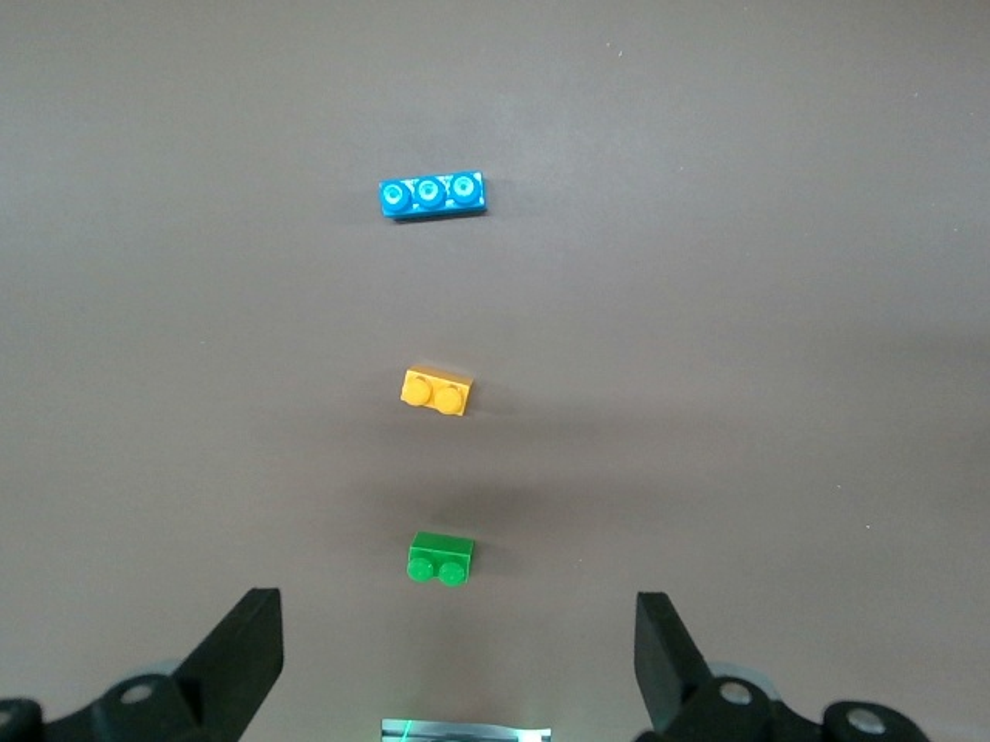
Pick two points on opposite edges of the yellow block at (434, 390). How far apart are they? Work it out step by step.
Real span ~ 6.2 cm
Opposite edges: (403, 382), (466, 398)
Span in pixels = sqrt((466 - 403)**2 + (398 - 382)**2) = 65 px
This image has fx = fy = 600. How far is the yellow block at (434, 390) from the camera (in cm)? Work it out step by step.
Distance from the camera = focal length * real span / span in pixels = 600 * 6.2 / 65 = 57.2 cm
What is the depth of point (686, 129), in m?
0.56
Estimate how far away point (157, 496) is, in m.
0.65
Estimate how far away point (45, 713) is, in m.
0.70
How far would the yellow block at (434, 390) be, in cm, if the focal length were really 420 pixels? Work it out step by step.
Distance from the camera = focal length * real span / span in pixels = 420 * 6.2 / 65 = 40.1 cm
